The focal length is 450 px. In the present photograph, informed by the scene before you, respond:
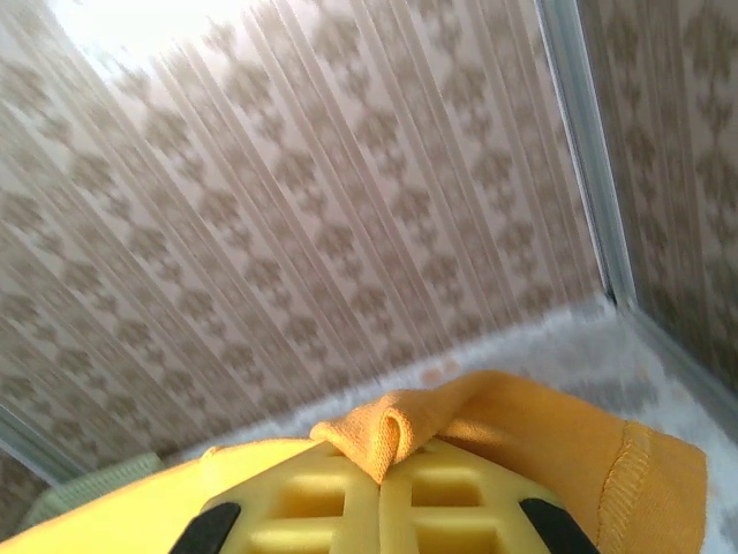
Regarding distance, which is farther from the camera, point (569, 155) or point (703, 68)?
point (569, 155)

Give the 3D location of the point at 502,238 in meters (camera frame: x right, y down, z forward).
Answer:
(0.225, -0.066, 0.781)

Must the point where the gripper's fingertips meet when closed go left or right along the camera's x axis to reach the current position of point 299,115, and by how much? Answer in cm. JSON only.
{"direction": "left", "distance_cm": 10.9}

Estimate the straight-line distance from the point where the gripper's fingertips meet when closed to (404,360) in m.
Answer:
0.819

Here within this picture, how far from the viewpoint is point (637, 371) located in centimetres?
65.3

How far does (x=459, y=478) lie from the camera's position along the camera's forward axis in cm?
7.1

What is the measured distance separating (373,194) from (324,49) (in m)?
0.223

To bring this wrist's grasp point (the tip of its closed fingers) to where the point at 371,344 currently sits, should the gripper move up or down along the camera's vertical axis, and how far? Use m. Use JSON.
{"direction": "down", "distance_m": 0.096}

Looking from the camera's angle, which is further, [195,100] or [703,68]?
[195,100]

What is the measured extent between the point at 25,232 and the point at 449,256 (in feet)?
2.310

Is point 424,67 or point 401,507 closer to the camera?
point 401,507

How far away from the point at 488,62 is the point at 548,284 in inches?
15.91

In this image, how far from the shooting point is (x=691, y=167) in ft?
1.625

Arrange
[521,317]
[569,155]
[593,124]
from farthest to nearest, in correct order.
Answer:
[521,317]
[569,155]
[593,124]

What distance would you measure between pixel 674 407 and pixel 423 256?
1.389 feet

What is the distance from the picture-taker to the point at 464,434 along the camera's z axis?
93 mm

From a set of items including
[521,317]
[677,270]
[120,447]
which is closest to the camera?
[677,270]

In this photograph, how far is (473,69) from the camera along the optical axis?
2.123 ft

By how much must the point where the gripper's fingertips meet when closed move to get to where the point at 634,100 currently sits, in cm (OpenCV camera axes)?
(32.1, -25.1, 45.4)

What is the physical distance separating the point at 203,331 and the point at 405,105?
1.774 feet

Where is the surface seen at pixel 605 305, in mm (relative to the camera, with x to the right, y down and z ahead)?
(407, 50, 780)

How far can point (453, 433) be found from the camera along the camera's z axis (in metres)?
0.092

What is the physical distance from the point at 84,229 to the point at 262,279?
0.972 feet

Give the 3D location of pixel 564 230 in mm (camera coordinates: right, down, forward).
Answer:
(334, -81, 780)

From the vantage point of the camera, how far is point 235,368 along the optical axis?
0.889 meters

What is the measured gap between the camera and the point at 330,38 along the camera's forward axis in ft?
2.023

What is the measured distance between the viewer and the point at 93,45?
0.602 metres
